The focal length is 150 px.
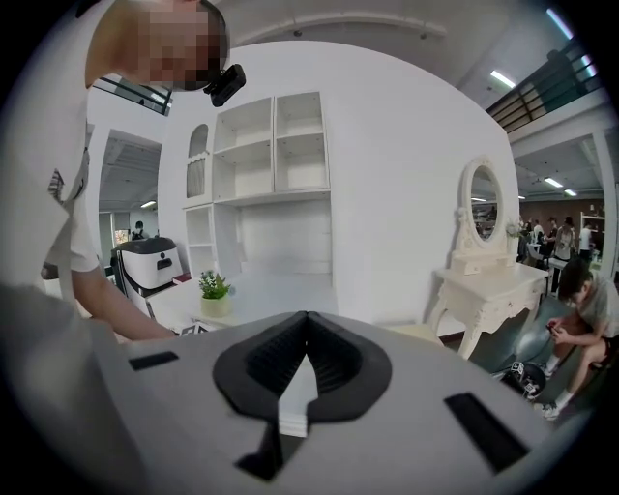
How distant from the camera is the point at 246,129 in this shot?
920 mm

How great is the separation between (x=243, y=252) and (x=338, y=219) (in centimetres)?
76.2

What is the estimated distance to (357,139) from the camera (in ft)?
2.737

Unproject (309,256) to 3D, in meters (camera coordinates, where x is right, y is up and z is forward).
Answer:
(0.001, -0.106, 1.010)

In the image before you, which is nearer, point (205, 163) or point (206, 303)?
point (206, 303)

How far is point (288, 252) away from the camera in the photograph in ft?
3.380

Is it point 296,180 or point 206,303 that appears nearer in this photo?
point 206,303

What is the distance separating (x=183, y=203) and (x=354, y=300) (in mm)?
1389

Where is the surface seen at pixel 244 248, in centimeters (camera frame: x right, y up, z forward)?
(-50.8, -5.9, 108.7)

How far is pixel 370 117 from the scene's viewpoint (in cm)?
79.1

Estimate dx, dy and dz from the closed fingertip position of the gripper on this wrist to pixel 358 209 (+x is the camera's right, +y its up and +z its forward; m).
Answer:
(0.325, 0.261, 0.794)

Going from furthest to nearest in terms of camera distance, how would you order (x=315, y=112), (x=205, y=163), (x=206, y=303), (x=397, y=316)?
(x=397, y=316) > (x=315, y=112) > (x=205, y=163) > (x=206, y=303)

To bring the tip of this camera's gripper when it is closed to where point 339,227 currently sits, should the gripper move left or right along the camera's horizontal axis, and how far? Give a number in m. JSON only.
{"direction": "right", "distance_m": 0.209}

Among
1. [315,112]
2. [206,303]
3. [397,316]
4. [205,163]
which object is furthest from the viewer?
[397,316]

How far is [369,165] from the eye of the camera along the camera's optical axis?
2.782ft

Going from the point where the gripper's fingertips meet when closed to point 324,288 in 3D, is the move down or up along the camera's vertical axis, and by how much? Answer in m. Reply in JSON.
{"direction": "down", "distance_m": 0.200}

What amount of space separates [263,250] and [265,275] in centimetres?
18.3

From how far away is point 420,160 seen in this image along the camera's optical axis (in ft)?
2.558

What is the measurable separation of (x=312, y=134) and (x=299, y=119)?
382mm

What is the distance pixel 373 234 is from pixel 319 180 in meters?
0.504

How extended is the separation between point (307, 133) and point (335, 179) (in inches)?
13.16

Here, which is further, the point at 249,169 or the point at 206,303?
the point at 249,169

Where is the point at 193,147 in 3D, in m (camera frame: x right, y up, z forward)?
(-0.786, 0.644, 0.737)

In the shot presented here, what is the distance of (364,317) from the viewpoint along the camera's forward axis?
99.8 centimetres

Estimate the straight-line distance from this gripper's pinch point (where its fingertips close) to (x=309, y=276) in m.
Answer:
0.875

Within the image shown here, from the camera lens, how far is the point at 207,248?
1.014 metres

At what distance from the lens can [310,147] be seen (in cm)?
81.0
